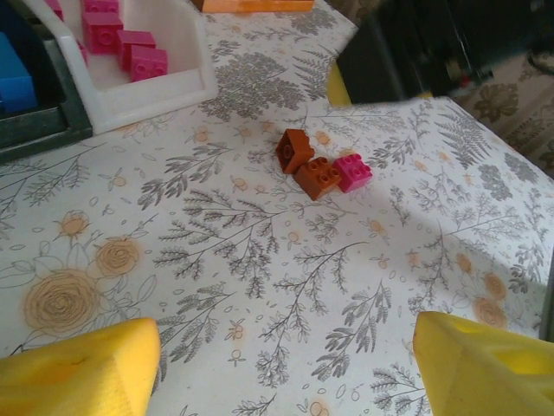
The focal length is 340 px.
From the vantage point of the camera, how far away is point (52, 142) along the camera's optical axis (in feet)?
0.759

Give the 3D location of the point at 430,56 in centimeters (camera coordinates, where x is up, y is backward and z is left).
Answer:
(9.0, -19.9, -9.0)

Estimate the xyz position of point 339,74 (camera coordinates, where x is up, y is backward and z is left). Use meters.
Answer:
(0.092, -0.231, -0.041)

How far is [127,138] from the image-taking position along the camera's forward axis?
0.291 m

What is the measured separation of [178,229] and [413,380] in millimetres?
215

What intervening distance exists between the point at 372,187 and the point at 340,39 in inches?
12.21

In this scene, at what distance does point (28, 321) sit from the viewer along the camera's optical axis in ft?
0.637

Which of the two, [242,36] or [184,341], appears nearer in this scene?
[184,341]

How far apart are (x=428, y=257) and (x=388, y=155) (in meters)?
0.137

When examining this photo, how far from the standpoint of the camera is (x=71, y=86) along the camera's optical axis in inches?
9.10

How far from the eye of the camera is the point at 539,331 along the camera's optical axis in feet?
1.098

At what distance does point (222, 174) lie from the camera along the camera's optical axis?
1.003 ft

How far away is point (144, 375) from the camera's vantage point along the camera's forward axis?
8.6cm

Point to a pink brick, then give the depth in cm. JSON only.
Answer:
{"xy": [352, 171], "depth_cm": 33.3}

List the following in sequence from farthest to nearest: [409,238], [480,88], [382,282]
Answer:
[480,88], [409,238], [382,282]

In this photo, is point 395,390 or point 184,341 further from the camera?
point 395,390

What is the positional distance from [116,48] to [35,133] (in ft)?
0.501

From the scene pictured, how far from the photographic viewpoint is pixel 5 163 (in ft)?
0.715
